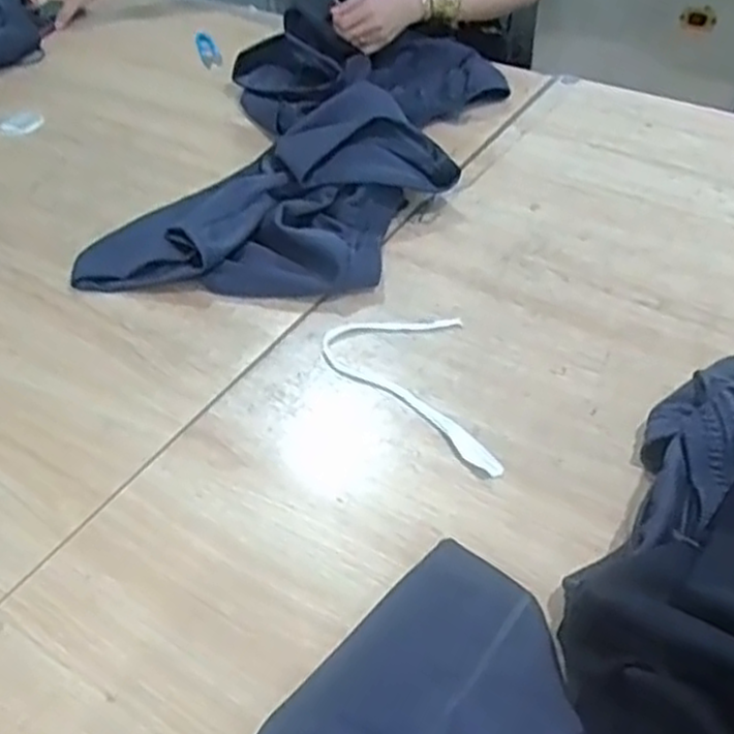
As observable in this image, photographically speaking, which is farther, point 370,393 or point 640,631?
point 370,393

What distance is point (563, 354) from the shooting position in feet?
2.467

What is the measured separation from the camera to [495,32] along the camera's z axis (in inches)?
51.10

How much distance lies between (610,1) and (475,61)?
37.14 inches

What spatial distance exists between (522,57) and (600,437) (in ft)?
5.937

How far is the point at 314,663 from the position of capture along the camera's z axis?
0.547 m

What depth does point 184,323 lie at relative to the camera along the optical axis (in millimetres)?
813

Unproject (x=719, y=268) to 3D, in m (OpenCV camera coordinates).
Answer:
(0.371, -0.104, 0.849)

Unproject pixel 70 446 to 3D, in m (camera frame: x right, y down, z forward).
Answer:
(-0.254, 0.068, 0.692)

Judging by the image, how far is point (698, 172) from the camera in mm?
970

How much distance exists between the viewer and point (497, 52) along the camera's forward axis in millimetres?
1323

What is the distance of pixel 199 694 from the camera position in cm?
53.6

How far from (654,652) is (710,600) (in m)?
0.067

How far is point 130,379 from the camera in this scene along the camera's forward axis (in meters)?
0.755

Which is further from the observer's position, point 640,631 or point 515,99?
point 515,99

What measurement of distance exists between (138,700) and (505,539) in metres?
0.284

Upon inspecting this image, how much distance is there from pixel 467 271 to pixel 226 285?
255mm

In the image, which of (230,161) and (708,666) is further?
(230,161)

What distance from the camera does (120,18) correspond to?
1358mm

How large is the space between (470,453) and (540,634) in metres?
0.168

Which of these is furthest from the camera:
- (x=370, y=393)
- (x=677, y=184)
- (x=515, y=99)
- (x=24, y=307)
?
(x=515, y=99)

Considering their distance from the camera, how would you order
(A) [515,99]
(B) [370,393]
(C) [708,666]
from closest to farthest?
(C) [708,666], (B) [370,393], (A) [515,99]

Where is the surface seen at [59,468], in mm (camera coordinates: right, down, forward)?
(-258, 85, 676)
